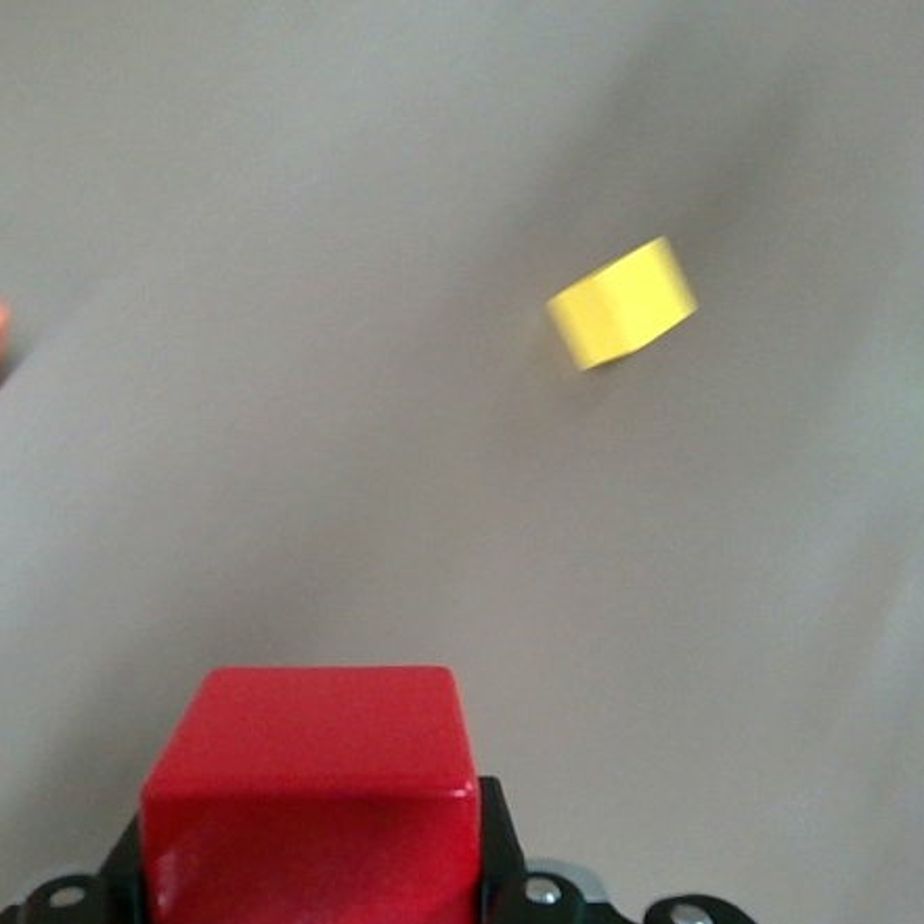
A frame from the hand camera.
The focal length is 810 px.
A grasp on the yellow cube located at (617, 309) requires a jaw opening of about 5.1 cm.
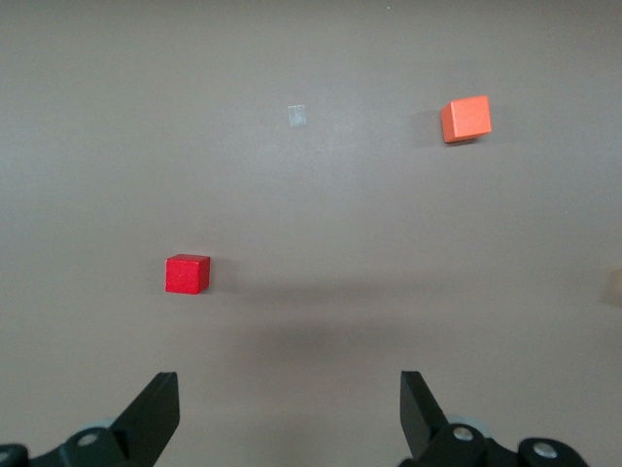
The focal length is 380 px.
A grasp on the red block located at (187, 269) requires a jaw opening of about 6.2 cm.
